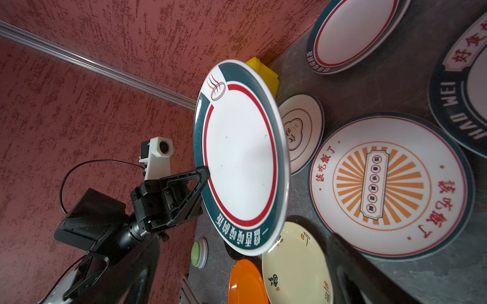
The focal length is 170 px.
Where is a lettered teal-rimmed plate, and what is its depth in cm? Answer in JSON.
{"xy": [239, 136], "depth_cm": 17.9}
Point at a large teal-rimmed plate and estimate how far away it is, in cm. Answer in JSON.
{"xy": [391, 182], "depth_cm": 22.0}
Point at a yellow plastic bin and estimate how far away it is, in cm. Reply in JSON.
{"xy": [269, 76], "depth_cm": 45.9}
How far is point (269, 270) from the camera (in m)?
0.344
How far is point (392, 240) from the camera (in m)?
0.203
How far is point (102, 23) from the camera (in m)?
0.512
